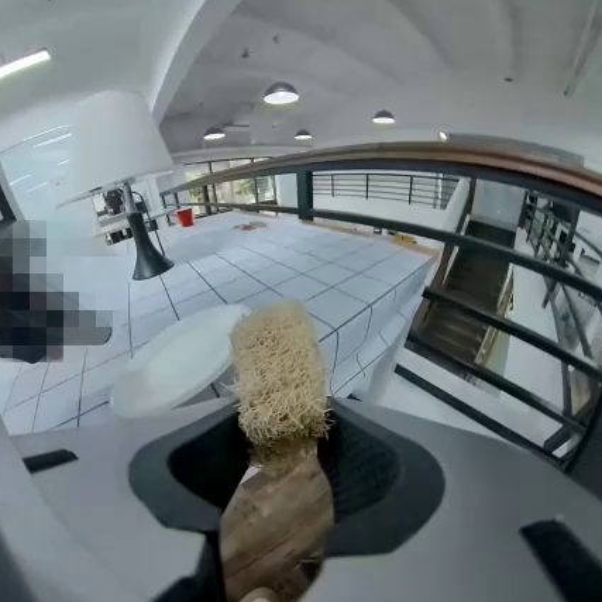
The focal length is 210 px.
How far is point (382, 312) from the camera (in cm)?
29.8
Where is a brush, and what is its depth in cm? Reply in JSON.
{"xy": [279, 367], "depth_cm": 9.5}
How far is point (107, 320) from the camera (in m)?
0.268
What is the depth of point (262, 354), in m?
0.099
